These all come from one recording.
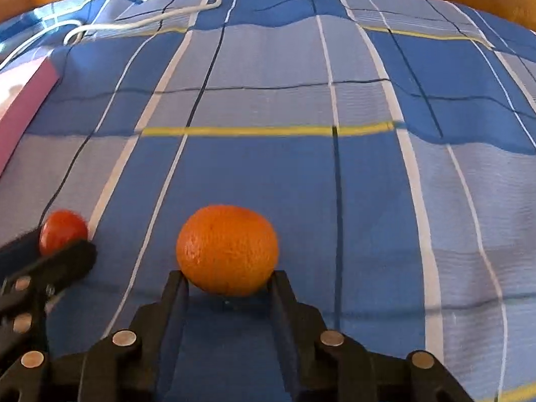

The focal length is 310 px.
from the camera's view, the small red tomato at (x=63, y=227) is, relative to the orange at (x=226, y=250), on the left.
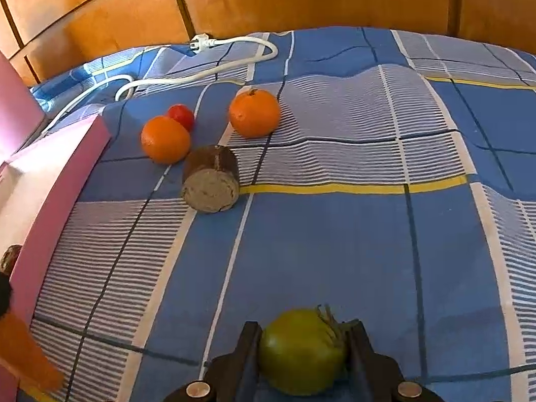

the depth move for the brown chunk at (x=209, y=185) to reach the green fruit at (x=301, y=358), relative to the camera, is closer
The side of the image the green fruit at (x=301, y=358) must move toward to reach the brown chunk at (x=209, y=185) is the left.
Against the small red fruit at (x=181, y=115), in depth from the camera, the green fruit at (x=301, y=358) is closer.
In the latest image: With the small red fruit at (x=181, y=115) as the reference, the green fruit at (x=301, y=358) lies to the right in the picture.
